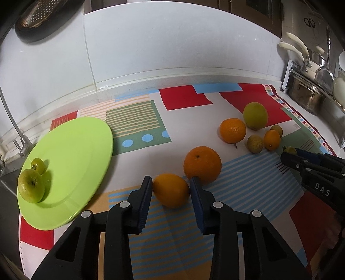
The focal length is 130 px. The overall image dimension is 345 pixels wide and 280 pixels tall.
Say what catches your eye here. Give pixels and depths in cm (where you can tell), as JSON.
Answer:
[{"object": "faucet", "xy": [26, 145]}, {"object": "small orange", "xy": [171, 191], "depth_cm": 11.0}, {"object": "small green fruit", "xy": [37, 165]}, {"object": "lime-green plate", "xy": [71, 163], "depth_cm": 15.9}, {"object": "strainer", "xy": [43, 17]}, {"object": "larger orange", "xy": [202, 165], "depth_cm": 12.4}]

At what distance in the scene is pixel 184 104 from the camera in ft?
0.870

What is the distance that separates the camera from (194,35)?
234mm

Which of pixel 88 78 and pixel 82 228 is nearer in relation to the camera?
pixel 82 228

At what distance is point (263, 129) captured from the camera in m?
0.210

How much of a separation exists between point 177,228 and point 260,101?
14.17 inches

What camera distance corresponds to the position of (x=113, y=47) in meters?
0.208

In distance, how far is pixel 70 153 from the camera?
0.565ft

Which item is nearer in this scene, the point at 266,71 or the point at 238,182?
the point at 238,182

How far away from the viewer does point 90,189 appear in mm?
121

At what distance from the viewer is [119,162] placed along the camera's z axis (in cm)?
16.7

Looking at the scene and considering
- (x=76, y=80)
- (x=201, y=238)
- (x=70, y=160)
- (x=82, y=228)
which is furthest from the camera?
(x=76, y=80)

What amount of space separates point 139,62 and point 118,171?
0.245m

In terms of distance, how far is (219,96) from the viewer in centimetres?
29.8

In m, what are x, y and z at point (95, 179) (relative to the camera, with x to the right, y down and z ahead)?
(-0.087, 0.038, 0.130)

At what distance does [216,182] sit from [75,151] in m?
0.213

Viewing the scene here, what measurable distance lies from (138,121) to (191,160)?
0.138 meters

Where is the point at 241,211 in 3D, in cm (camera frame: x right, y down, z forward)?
(7.6, 7.0, 11.5)
